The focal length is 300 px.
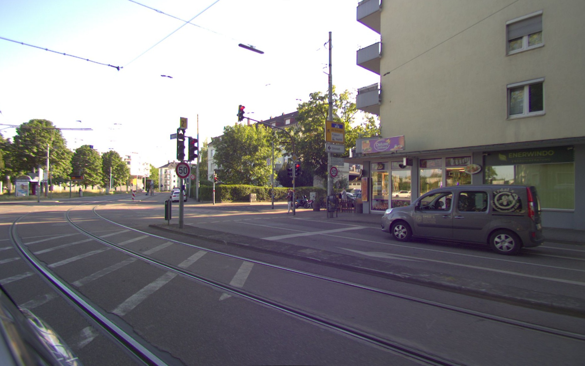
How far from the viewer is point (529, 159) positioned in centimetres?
1269

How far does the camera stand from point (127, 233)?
10.1m

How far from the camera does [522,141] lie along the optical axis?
12.8m

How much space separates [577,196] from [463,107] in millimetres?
5638

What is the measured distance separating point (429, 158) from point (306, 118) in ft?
37.0

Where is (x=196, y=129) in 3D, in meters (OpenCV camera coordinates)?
(-11.35, -6.33, 37.65)

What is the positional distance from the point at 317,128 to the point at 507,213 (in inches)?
655

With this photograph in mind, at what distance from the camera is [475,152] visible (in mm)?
14102

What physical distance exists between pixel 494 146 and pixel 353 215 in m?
7.72

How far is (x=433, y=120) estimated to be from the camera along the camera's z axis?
51.2ft

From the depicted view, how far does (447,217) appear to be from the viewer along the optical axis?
28.0 feet

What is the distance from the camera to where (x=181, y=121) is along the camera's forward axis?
35.9 ft

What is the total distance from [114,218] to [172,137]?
6.70 m

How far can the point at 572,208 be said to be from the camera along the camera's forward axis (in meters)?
11.7

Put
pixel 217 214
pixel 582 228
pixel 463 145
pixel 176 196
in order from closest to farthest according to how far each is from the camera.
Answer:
pixel 582 228 → pixel 463 145 → pixel 217 214 → pixel 176 196

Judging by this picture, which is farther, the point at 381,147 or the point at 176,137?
the point at 381,147

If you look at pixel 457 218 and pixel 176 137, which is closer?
pixel 457 218

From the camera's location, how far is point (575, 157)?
458 inches

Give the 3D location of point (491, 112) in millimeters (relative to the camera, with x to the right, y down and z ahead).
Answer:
(9141, -3025, 13633)

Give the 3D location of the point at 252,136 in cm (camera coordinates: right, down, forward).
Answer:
(-484, -600, 4133)

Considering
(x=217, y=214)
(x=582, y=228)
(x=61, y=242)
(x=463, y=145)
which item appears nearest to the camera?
(x=61, y=242)

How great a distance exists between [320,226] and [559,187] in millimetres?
9832

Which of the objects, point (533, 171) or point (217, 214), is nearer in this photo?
point (533, 171)
